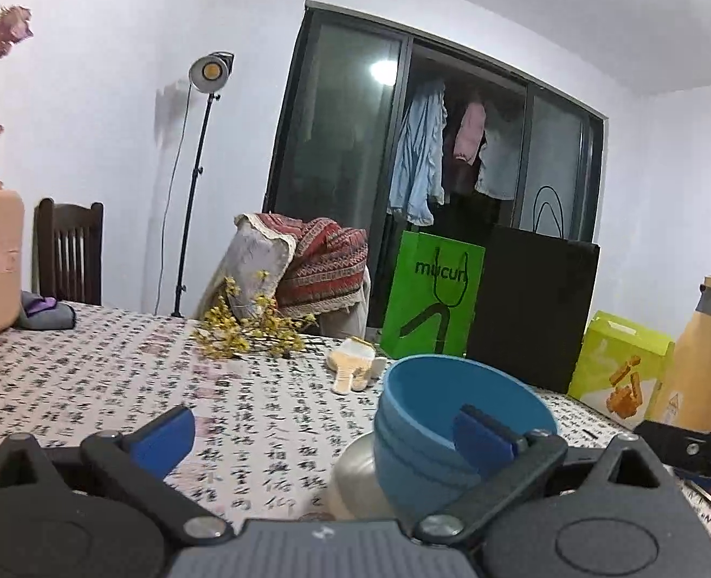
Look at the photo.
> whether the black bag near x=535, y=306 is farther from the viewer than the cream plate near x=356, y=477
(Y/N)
Y.
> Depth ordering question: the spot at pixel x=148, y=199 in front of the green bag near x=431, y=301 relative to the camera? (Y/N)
N.
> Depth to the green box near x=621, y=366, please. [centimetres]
67.4 cm.
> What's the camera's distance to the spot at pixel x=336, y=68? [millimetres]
2191 mm.
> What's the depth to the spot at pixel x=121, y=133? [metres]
1.288 m.
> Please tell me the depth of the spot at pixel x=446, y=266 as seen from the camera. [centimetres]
85.2 cm.
